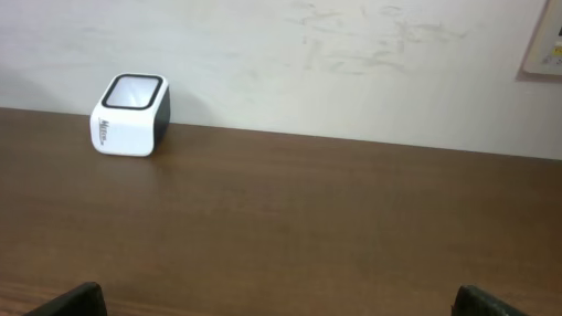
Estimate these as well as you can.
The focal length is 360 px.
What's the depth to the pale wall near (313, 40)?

56 centimeters

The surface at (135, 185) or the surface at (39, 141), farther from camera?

the surface at (39, 141)

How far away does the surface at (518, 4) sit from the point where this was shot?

52 centimeters

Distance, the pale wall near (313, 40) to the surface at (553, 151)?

45 centimeters

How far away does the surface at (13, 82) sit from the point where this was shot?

64 centimeters

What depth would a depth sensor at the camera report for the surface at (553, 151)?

61 centimeters

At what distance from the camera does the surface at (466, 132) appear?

61 centimeters

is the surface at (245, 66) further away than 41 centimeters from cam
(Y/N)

Y

